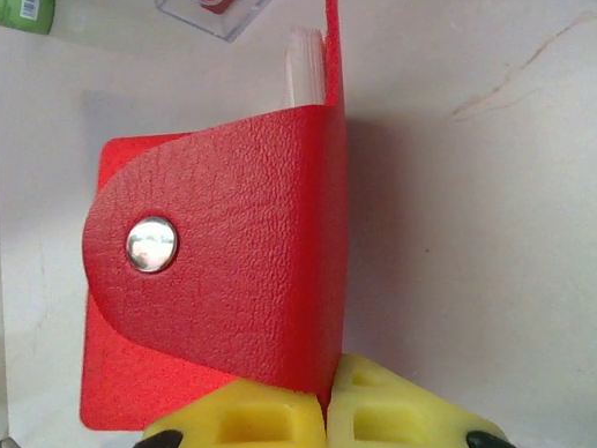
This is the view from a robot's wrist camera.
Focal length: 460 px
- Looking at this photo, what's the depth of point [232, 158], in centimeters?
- 7.6 cm
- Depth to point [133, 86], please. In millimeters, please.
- 267 mm
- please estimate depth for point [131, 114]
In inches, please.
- 10.6 in
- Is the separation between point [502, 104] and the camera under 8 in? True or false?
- true
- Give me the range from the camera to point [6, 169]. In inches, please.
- 21.4 in
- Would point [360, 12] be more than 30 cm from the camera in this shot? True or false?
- false
